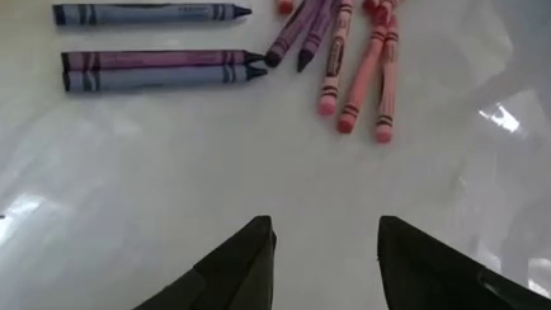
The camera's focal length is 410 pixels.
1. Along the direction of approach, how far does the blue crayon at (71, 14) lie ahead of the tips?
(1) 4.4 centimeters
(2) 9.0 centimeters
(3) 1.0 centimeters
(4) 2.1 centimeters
2
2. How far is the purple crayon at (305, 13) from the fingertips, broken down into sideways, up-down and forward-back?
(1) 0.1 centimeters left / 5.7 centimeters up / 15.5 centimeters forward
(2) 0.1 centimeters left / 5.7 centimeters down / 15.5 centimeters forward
1
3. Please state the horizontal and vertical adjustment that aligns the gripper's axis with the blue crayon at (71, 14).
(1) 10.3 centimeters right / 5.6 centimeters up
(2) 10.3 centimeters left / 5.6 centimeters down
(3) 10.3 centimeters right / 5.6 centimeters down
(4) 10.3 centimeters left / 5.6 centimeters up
4
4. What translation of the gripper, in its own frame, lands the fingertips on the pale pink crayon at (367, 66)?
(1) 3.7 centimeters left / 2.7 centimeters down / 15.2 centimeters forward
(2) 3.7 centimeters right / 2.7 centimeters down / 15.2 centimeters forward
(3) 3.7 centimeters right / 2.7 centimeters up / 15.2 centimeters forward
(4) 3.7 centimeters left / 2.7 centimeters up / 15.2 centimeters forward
3
